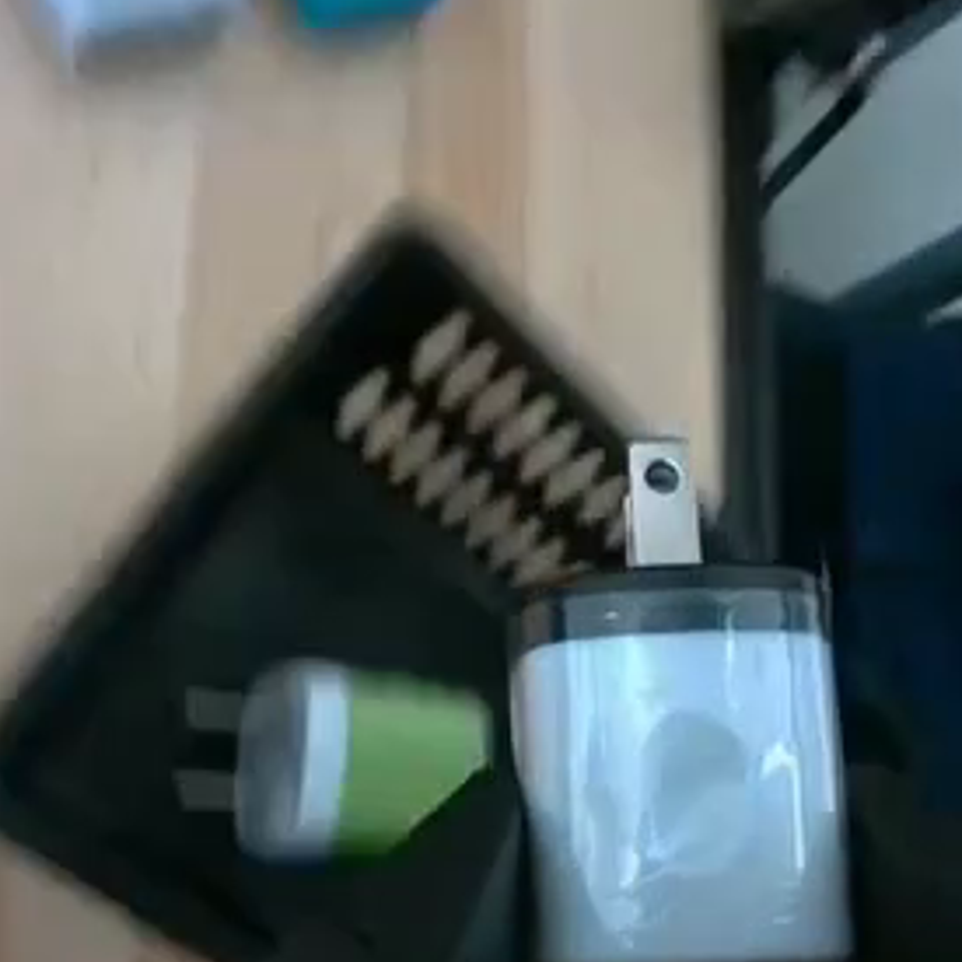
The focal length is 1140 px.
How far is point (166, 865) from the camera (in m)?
0.191
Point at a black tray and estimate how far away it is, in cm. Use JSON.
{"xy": [176, 722], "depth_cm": 19.5}
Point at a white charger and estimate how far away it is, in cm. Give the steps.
Position in the image: (680, 774)
Edges: (516, 716), (830, 698)
Size in pixels = √((830 − 516)² + (716 − 698)²) = 315 px
Physical size ≈ 2.7 cm
Distance from the camera = focal length × physical size ÷ size in pixels = 1140 × 2.7 ÷ 315 = 9.8 cm
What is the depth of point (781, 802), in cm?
9.3
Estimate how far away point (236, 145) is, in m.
0.220
